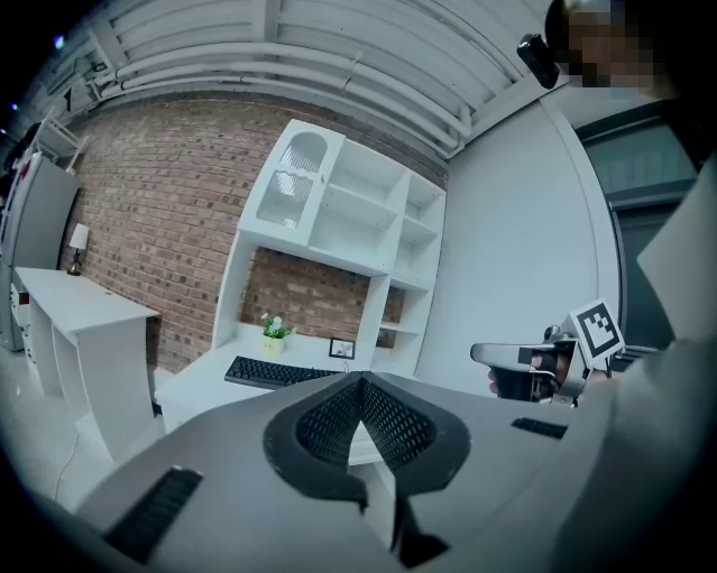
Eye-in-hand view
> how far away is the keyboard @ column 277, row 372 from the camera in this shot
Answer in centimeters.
51.1
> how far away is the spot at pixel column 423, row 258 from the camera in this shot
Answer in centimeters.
99.8
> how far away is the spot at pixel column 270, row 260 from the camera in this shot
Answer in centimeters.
89.5
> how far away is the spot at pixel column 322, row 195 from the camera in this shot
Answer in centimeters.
67.6
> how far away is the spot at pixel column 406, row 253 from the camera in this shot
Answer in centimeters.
111.8
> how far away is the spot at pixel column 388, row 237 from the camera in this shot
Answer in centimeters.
88.5
